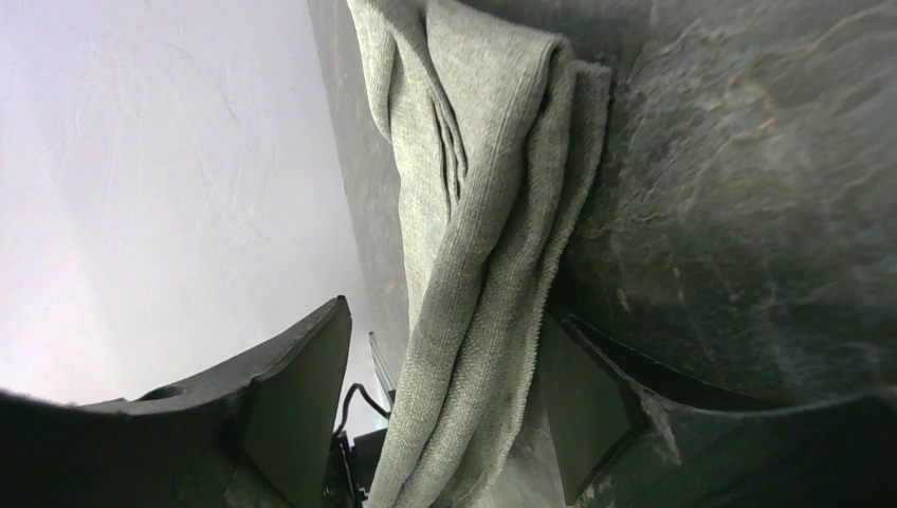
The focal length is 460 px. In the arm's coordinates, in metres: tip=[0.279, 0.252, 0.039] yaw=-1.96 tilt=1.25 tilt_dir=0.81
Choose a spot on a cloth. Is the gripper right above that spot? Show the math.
Cloth: pixel (487, 100)
Spot straight below the gripper: (533, 286)
Error right in the image ≈ 0.008 m (as if seen from straight overhead; perspective puts the point's pixel left of the landing spot)
Error up in the image ≈ 0.066 m
Image right, in the arm's axes = (cos(yaw), sin(yaw)) = (cos(-1.96), sin(-1.96)) = (-0.379, -0.925)
Image up, in the arm's axes = (-sin(yaw), cos(yaw)) = (0.925, -0.379)
Move = error right × image right + error up × image up = 0.008 × (-0.379, -0.925) + 0.066 × (0.925, -0.379) = (0.058, -0.032) m
Target = tip + move = (0.279, 0.252) + (0.058, -0.032) = (0.337, 0.220) m
Distance to move = √(0.058² + (-0.032)²) = 0.066 m
Lined up (within 0.02 m)? 0.066 ≥ 0.02, so no
